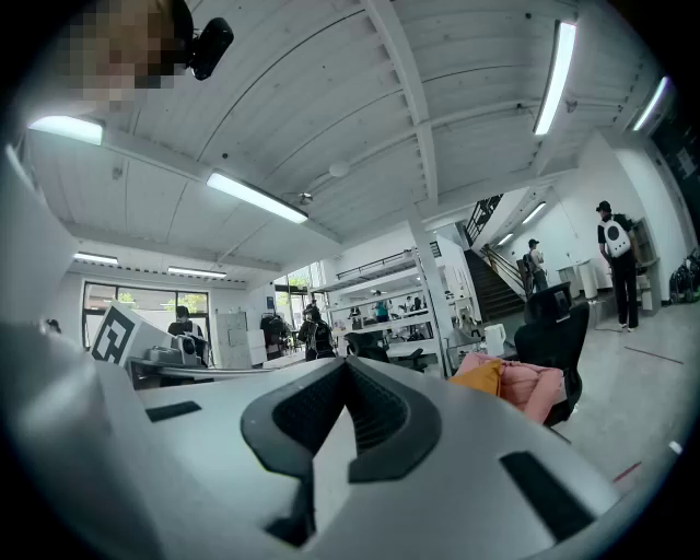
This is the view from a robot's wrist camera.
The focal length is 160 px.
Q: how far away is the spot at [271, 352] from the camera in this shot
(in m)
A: 5.0
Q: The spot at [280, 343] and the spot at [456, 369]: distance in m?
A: 5.4
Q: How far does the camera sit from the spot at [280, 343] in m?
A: 5.2
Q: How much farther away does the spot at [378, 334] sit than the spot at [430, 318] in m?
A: 0.8
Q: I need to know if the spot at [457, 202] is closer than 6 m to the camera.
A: Yes
